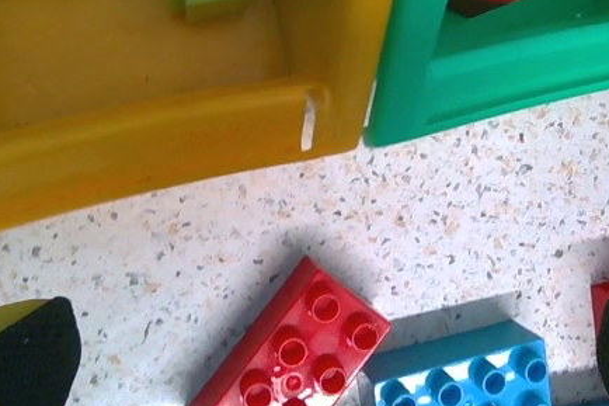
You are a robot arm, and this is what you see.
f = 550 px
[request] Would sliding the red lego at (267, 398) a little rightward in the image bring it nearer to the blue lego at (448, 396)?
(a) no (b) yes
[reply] b
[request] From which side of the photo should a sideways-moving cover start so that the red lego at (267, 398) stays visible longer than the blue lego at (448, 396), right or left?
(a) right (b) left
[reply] a
